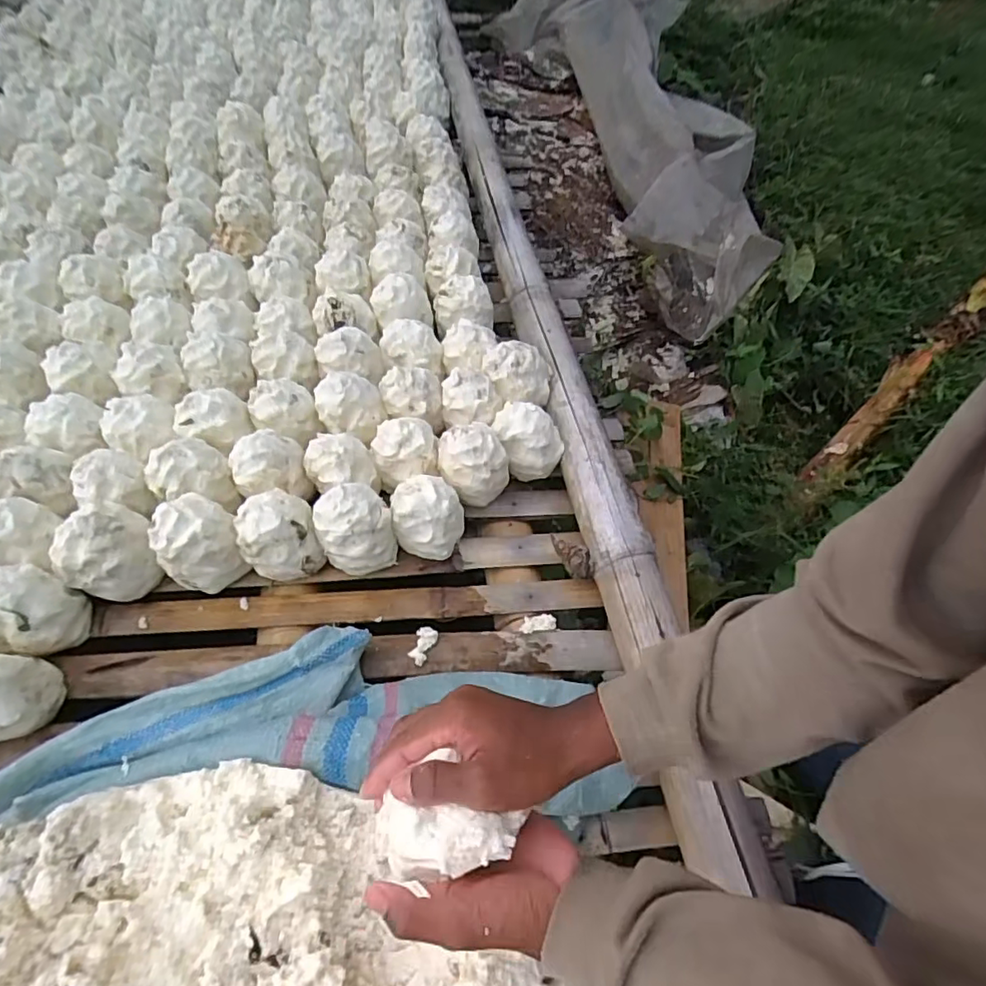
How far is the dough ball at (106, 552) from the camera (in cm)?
61.5
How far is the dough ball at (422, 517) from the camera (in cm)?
67.6
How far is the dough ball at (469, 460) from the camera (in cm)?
70.3
